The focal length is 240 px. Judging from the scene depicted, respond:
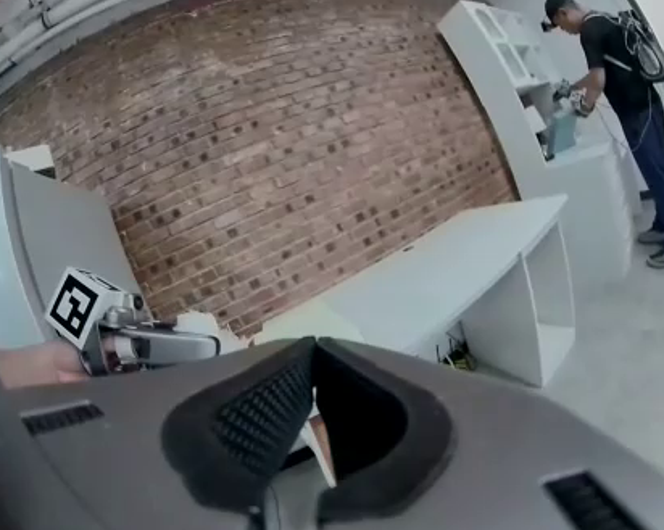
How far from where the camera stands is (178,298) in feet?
3.024

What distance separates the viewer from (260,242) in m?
0.995

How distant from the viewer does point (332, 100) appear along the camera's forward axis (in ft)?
3.308

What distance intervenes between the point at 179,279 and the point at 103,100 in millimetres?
946

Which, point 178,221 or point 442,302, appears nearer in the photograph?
point 442,302

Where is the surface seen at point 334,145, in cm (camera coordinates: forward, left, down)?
(103.6, -1.5, -55.1)

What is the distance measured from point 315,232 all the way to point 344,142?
1.495 ft

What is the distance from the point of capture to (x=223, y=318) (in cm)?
98.5

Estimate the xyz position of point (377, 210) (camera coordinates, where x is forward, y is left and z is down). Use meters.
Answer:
(1.133, -0.222, -0.258)

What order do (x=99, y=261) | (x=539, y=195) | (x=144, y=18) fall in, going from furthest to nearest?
(x=539, y=195)
(x=144, y=18)
(x=99, y=261)

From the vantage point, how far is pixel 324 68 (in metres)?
0.976

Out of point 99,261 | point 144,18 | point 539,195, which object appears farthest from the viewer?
point 539,195

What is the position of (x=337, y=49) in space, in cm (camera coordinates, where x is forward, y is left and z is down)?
(98.1, -4.4, -114.2)

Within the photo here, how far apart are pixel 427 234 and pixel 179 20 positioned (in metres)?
1.758

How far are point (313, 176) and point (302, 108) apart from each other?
0.339 metres

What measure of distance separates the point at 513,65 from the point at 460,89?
0.387 meters

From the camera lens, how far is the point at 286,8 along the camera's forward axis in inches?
34.24

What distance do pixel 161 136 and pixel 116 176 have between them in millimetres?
270

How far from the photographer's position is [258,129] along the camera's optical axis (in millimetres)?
930

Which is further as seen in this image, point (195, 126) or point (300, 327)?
point (195, 126)

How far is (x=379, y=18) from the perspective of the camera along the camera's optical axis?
3.376ft

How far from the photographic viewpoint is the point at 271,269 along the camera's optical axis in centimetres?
102.2

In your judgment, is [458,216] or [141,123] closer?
[141,123]
